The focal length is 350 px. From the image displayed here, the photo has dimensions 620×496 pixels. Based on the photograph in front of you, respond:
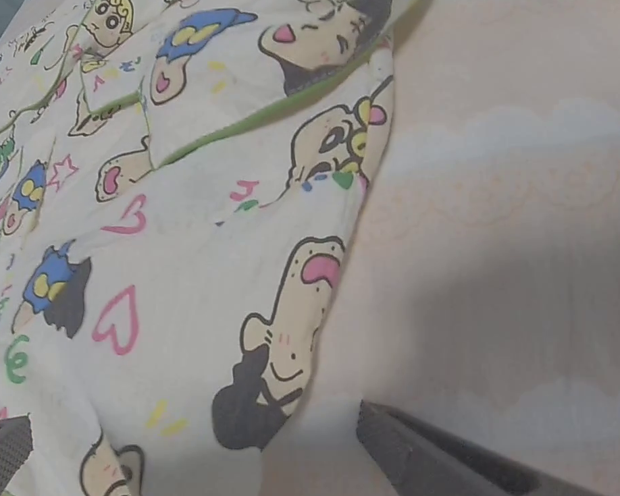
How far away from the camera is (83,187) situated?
0.449 feet

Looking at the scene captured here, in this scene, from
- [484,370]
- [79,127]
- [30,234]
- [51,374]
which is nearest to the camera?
[484,370]

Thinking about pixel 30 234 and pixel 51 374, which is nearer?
pixel 51 374

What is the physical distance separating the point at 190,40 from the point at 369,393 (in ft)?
0.452

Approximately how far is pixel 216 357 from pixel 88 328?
2.13 inches

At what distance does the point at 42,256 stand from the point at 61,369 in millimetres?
56

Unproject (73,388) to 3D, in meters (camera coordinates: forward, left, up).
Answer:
(0.100, 0.081, -0.052)

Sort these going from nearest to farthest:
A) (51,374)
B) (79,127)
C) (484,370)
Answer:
(484,370) < (51,374) < (79,127)

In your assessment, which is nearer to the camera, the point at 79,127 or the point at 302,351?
the point at 302,351

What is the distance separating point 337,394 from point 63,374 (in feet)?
0.320

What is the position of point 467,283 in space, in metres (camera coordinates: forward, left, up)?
(0.091, -0.040, -0.009)

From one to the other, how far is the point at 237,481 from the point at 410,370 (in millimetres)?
51

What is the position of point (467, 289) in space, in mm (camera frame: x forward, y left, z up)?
(90, -40, -10)

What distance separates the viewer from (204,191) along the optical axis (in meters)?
0.113

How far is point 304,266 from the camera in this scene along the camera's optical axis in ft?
0.314

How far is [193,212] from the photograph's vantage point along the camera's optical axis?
0.110 m

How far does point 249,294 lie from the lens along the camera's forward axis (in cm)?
9.6

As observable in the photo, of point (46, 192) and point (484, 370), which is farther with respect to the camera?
point (46, 192)

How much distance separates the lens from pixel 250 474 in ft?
0.260

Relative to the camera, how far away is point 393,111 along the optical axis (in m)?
0.116

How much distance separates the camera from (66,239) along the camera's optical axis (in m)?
0.121

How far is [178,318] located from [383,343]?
5.7 cm

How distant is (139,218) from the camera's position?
0.114 metres
